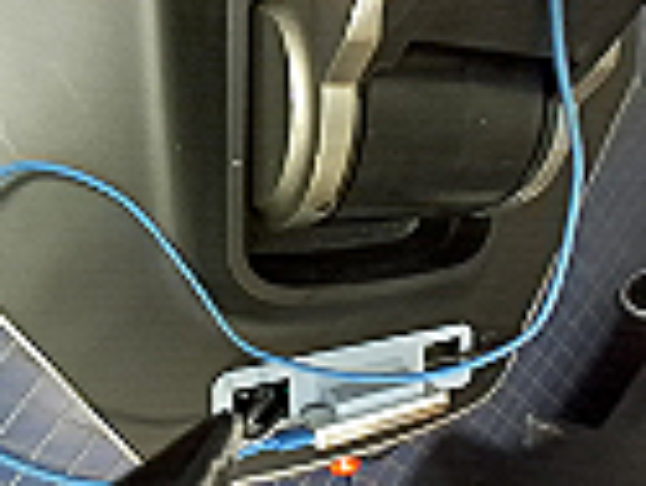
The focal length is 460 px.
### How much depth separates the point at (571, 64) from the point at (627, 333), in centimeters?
91.4

